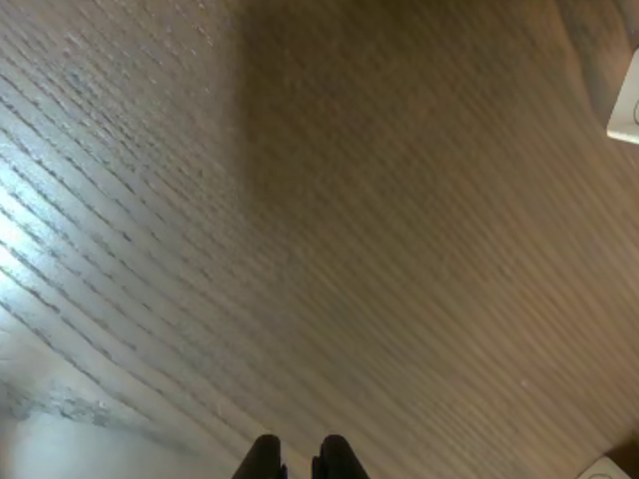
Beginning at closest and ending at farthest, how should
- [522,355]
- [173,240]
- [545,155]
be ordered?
1. [173,240]
2. [545,155]
3. [522,355]

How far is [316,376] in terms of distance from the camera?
208 millimetres

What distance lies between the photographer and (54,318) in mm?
179

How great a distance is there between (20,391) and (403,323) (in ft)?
0.437

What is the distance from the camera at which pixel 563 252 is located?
216mm

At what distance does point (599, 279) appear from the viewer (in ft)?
0.733

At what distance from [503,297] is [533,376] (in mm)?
41

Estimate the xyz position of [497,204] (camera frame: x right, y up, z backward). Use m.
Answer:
(0.061, 0.012, -0.203)

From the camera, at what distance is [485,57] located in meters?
0.185

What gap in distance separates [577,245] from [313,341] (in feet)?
0.341

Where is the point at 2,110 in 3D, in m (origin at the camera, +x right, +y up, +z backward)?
(-0.088, 0.036, -0.157)

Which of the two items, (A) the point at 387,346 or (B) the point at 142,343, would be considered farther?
(A) the point at 387,346

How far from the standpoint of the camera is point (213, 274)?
0.186m

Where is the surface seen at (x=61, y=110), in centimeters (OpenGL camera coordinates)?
(-7.3, 3.6, -16.1)

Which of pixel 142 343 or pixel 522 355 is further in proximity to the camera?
pixel 522 355

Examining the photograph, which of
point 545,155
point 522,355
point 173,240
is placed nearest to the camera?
point 173,240

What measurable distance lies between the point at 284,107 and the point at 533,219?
98 millimetres

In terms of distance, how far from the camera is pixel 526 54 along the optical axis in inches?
7.41

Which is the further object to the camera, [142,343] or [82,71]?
[142,343]

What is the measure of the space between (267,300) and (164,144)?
0.200ft

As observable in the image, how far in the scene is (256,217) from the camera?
18.4 cm

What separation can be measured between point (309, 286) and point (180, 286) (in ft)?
0.142

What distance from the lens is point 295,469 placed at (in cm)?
21.9
